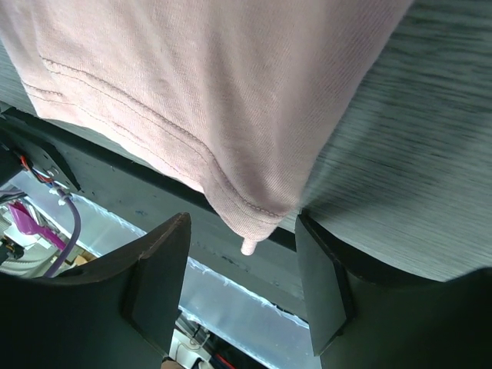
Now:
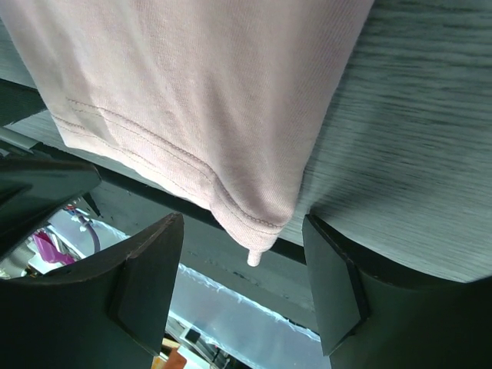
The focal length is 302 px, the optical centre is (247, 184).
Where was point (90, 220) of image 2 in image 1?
[69, 193]
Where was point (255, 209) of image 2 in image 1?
[256, 196]
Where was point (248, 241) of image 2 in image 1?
[244, 230]
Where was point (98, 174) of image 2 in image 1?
[79, 148]
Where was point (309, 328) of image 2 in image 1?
[296, 315]
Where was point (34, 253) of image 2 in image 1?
[10, 223]
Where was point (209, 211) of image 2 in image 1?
[202, 194]
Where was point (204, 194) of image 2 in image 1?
[197, 175]
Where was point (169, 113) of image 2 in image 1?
[162, 81]
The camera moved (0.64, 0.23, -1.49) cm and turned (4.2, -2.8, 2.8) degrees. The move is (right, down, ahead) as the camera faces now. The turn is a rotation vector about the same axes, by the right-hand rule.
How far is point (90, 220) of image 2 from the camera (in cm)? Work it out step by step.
Match in image 1: (69, 193)
Lens distortion: small
Corrected for the turn = (69, 193) rotated by (-4.2, 2.8, -2.8) degrees = (89, 223)
Shift in y = 223 - 220 = 3 px, too small to triangulate
Depth by eye ≈ 40.4 cm
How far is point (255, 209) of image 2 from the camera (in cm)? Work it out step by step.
Match in image 1: (256, 196)
Lens distortion: small
Corrected for the turn = (256, 196) rotated by (-4.2, 2.8, -2.8) degrees = (272, 218)
Shift in x = 272 - 255 = 17 px
Pixels from centre = 272 - 247 = 25 px
Depth = (focal length * move right - pixels from centre * move ahead) / shift = (302 * 0.64 - 25 * (-1.49)) / 17 = (193.28 - (-37.25)) / 17 = 230.53 / 17 = 13.6 cm
